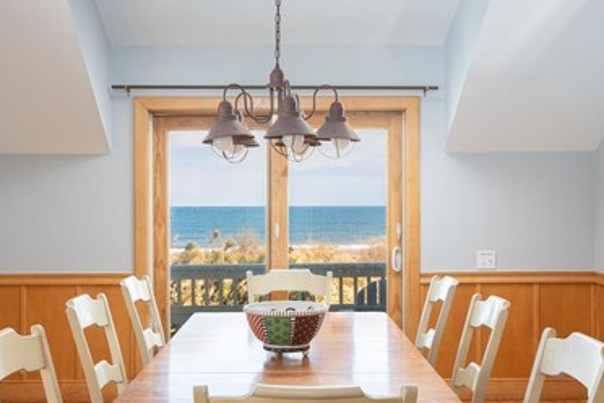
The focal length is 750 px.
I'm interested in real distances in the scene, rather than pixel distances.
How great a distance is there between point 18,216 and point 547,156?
11.3 ft

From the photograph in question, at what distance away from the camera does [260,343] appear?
300 centimetres

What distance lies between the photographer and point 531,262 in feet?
16.1

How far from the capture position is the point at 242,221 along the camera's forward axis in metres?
5.05

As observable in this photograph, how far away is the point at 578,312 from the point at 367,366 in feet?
9.16

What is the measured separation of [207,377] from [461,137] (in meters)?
2.89

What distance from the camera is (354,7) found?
459 centimetres

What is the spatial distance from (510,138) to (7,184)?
10.6 ft

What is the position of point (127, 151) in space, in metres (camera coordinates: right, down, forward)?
(-1.12, -0.32, 4.81)

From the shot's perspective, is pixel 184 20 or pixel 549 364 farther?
pixel 184 20

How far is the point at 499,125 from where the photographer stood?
15.5 ft

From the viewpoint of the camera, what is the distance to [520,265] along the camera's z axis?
4.92m

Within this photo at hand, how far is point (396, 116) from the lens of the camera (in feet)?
16.5

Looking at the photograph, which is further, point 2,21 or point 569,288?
point 569,288

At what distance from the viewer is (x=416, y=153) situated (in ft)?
16.0

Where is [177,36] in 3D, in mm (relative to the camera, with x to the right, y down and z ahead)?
(-792, -1049, 4785)

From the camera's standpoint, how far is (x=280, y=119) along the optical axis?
2710 mm

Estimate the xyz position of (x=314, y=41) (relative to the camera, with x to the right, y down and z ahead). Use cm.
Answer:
(8, -103, 487)

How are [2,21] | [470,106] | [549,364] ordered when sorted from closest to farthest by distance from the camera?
1. [549,364]
2. [2,21]
3. [470,106]

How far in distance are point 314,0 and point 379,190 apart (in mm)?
1324

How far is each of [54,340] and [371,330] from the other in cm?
238

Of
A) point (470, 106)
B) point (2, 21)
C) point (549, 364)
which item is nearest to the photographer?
point (549, 364)

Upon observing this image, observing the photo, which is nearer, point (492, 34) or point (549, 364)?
point (549, 364)
